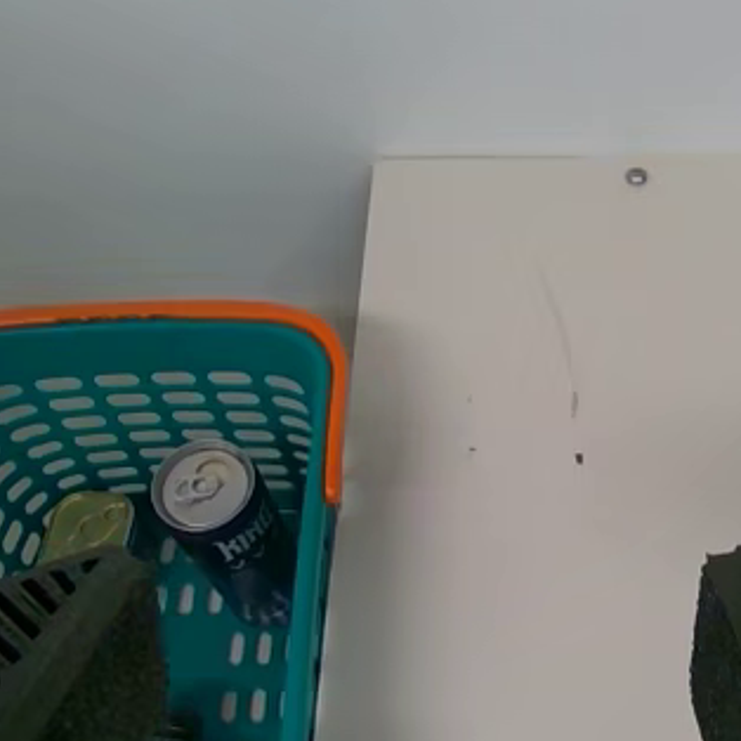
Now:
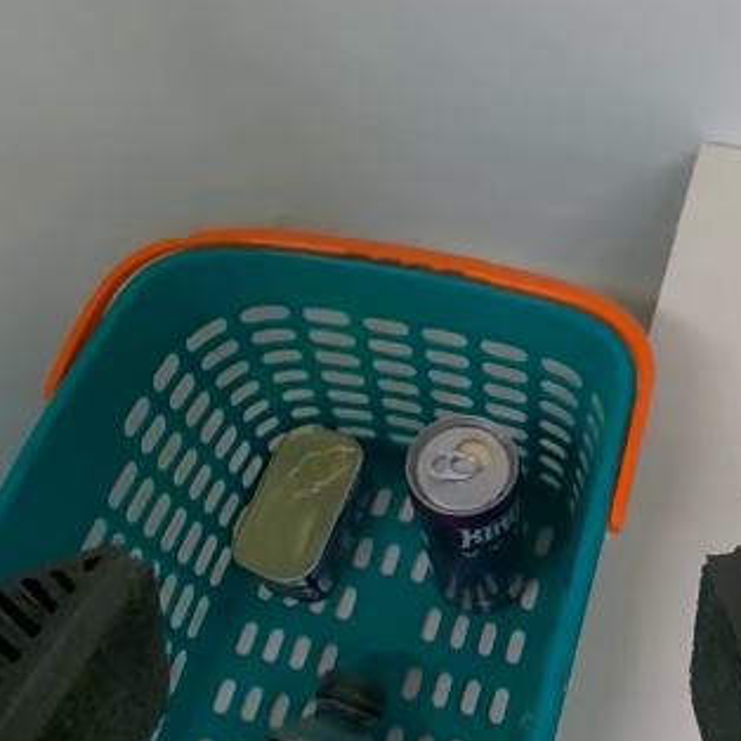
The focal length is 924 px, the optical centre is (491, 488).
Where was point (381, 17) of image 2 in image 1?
[51, 102]
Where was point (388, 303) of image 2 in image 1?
[111, 358]
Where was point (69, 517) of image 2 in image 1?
out of view
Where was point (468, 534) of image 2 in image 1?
[224, 546]
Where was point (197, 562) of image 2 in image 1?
out of view
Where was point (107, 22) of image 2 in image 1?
out of view
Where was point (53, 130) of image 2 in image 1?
out of view
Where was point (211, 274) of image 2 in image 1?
out of view
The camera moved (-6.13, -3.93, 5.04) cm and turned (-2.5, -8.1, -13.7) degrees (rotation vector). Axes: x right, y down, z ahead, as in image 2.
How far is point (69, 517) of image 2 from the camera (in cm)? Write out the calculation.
Same point in image 1: out of view, so can't triangulate
Estimated depth ≈ 43.8 cm
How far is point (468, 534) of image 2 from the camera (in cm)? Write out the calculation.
Same point in image 1: (224, 546)
Lens distortion: small
Corrected for the turn = (224, 546) rotated by (2.5, 8.1, 13.7) degrees = (359, 457)
Parallax in x = 359 - 468 = -109 px
Pixels from centre = 359 - 491 = -132 px
Depth = (focal length · move right - pixels from centre · move ahead) / parallax = (924 · (-6.13) - (-132) · 5.04) / (-109) = (-5664.12 - (-665.28)) / (-109) = -4998.84 / (-109) = 45.9 cm
